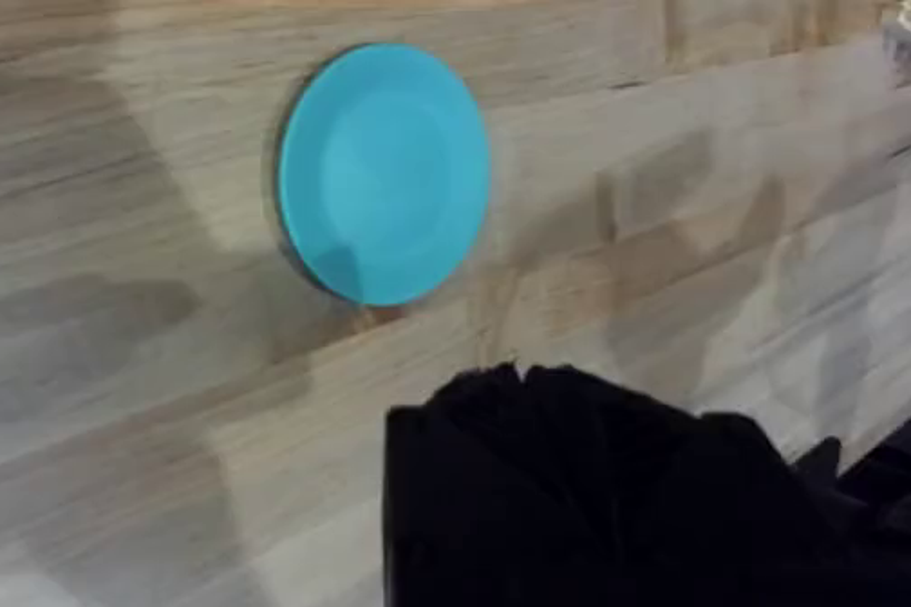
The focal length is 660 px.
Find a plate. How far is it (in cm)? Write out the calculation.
Position in the image: (382, 177)
Opposite edges: (383, 44), (383, 304)
Size in the image = 304 - 44 = 260 px
Real size: about 11.4 cm
Distance from the camera = focal length * real size / size in the image = 660 * 11.4 / 260 = 28.9 cm
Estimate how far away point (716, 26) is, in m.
0.413
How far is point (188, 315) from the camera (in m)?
0.269
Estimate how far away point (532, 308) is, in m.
0.381
